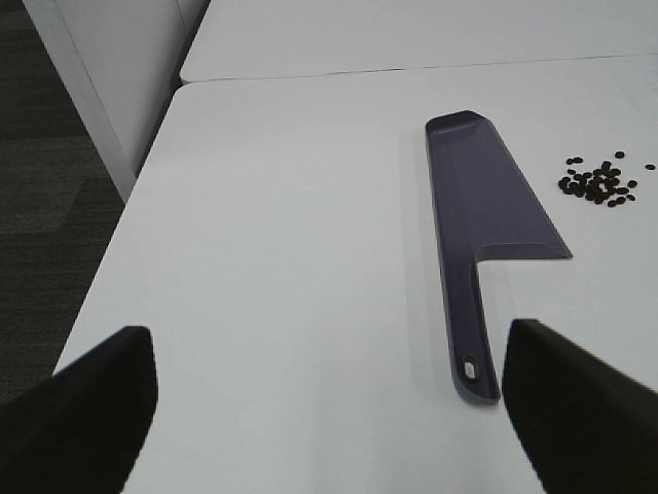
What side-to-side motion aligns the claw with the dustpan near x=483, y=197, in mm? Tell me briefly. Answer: Just about 158 mm right.
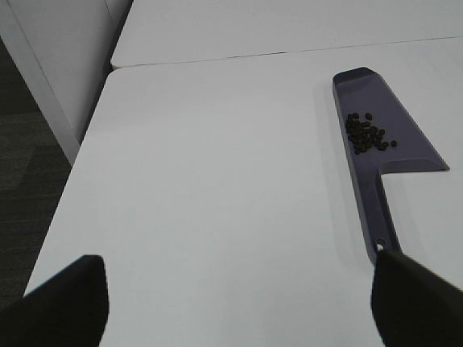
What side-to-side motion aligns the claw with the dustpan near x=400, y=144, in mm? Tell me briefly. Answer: Just about 209 mm right.
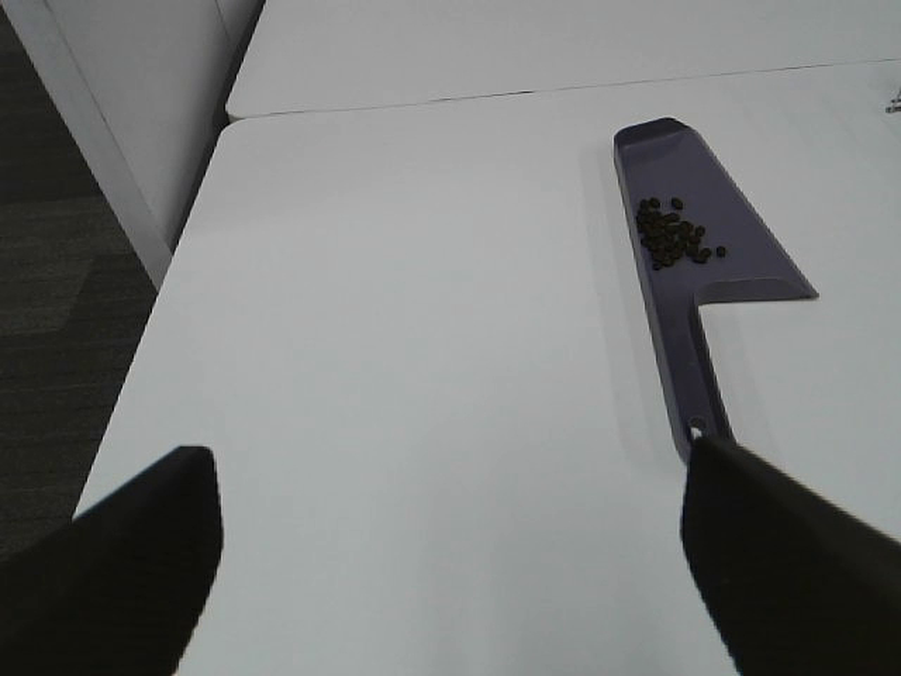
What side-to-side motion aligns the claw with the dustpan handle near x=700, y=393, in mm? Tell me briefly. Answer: Just about 156 mm right.
